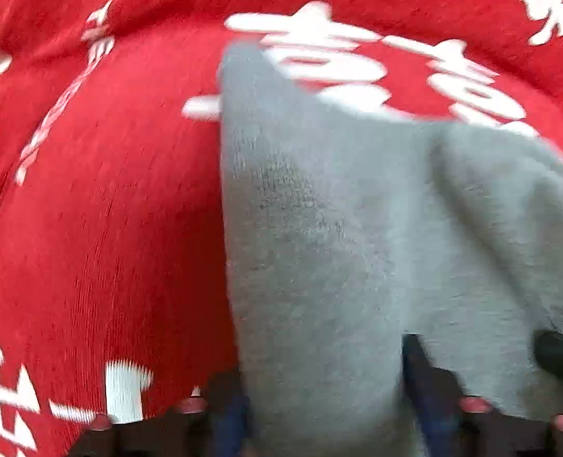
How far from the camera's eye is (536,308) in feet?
0.376

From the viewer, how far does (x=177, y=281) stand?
0.503 ft

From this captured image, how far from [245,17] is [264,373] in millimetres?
369

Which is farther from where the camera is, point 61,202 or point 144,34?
point 144,34

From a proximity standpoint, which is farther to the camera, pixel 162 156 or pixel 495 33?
pixel 495 33

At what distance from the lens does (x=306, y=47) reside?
0.971 ft

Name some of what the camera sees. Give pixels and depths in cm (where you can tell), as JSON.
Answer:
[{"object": "red blanket", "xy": [98, 217], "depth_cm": 17.1}, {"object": "grey knit garment", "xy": [359, 243]}]

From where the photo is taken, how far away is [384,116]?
0.236 m

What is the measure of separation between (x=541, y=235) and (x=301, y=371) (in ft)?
0.452

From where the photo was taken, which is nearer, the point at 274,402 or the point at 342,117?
the point at 274,402

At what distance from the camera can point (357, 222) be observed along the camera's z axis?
0.435ft

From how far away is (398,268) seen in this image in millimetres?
127

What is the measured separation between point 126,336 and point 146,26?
34.3cm

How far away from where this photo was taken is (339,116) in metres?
0.181

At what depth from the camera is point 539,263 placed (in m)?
0.122

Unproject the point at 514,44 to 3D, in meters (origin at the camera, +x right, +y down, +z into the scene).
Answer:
(0.296, -0.264, 0.298)

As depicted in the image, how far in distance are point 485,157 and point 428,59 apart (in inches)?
9.69

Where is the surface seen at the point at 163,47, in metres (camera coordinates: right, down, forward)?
(-0.132, -0.192, 0.288)
